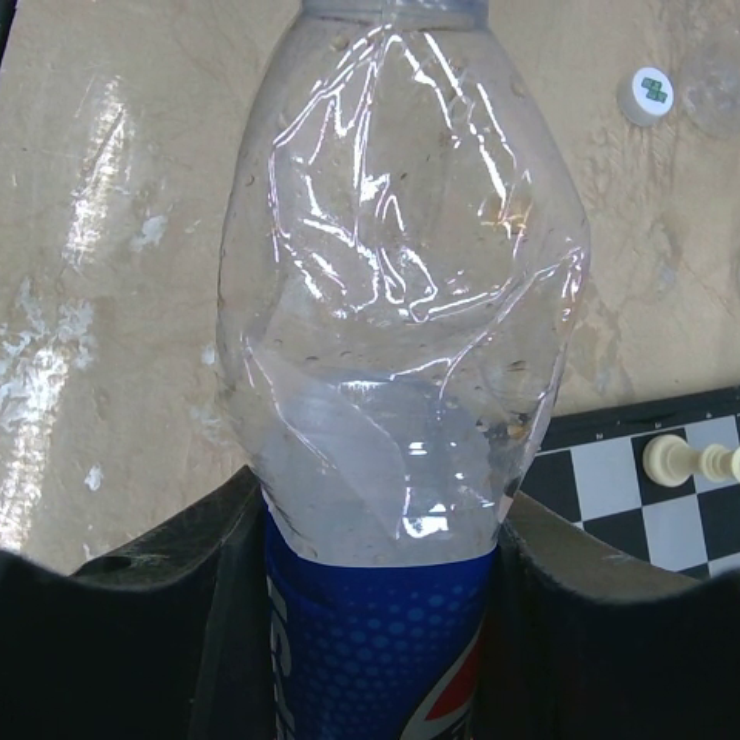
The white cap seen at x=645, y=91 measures 34mm across.
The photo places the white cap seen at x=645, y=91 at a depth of 338mm.
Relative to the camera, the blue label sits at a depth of 85mm.
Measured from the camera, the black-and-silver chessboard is 313mm away.
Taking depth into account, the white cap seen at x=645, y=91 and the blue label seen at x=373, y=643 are 356mm apart.
